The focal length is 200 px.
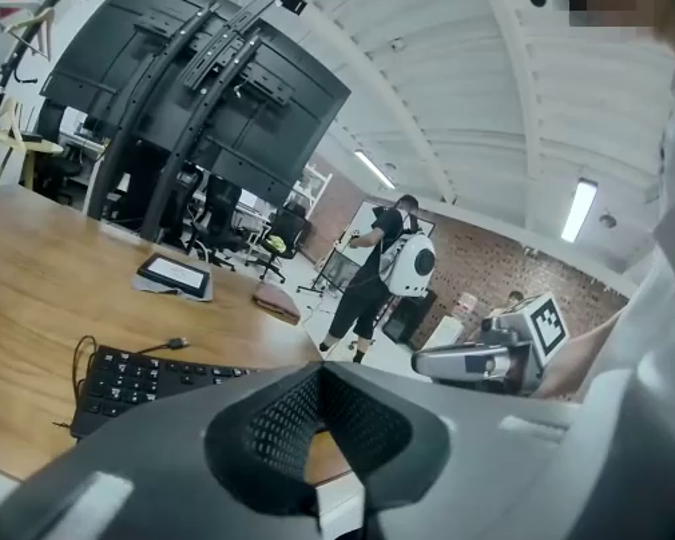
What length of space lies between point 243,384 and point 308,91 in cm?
100.4

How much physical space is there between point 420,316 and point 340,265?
155.8 centimetres

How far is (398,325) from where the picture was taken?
3.159 meters

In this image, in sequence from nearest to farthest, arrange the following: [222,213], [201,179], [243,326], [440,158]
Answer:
[243,326], [201,179], [222,213], [440,158]

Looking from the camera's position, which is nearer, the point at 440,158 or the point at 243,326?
the point at 243,326

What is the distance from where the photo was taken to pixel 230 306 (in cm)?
42.6

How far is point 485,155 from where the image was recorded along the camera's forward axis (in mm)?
2060

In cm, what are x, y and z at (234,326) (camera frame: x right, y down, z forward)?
(-20.9, 11.7, 37.3)

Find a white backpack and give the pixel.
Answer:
(411, 262)

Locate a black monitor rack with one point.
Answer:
[221,84]

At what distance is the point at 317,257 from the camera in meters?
4.829

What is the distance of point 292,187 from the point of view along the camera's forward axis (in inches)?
32.50

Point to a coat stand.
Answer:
(38,22)

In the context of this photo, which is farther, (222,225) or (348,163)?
(348,163)

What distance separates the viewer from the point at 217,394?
0.065 m

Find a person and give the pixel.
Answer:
(370, 285)

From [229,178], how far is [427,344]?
3.182 metres

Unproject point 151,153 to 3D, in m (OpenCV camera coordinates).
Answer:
(-1.404, -0.906, 1.042)

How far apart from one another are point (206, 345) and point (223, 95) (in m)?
0.818

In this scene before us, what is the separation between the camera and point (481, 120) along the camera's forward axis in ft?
5.321

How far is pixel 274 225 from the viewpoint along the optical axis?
111.41 inches
